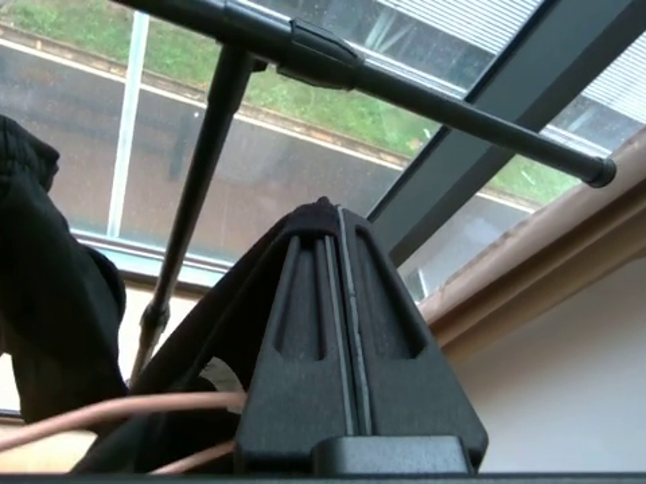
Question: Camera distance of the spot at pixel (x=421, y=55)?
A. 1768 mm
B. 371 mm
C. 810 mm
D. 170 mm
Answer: C.

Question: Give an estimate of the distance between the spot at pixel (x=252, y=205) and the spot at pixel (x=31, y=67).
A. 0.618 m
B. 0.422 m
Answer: A.

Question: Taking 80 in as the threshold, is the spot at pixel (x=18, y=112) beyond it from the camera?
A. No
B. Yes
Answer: A.

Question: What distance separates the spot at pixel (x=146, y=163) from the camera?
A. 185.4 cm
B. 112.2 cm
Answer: B.

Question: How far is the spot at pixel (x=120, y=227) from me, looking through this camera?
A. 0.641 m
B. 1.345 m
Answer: B.

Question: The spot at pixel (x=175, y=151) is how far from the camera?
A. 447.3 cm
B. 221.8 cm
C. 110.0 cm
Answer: C.

